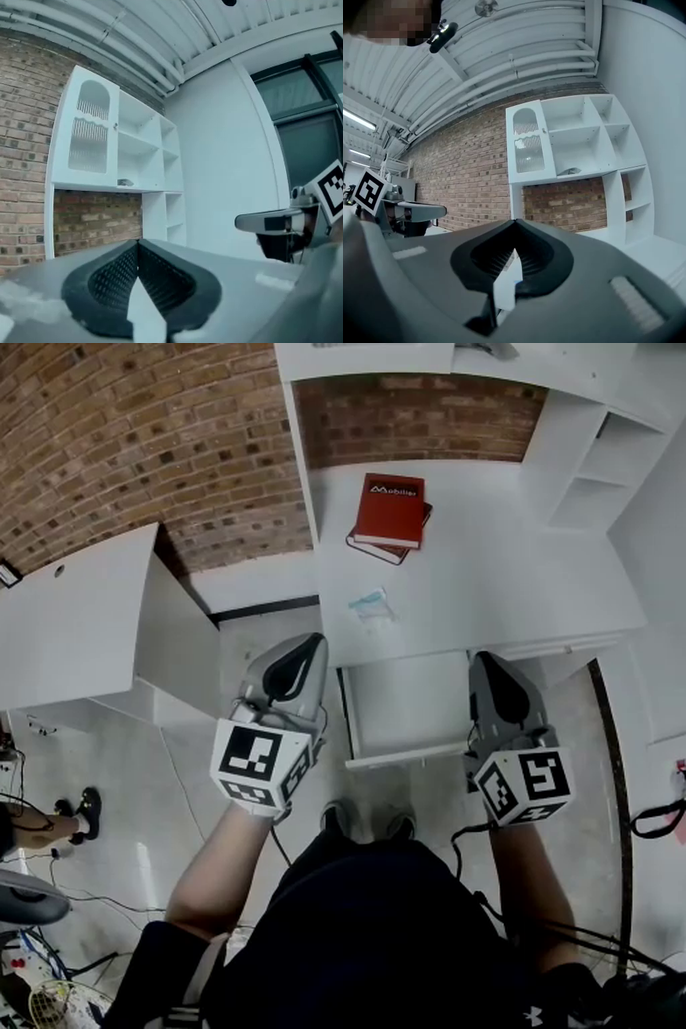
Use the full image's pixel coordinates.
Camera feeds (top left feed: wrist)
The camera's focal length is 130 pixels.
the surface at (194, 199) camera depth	138.3cm
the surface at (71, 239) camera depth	58.0cm
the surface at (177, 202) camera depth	114.9cm
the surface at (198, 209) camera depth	135.1cm
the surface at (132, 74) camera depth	128.0cm
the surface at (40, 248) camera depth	41.8cm
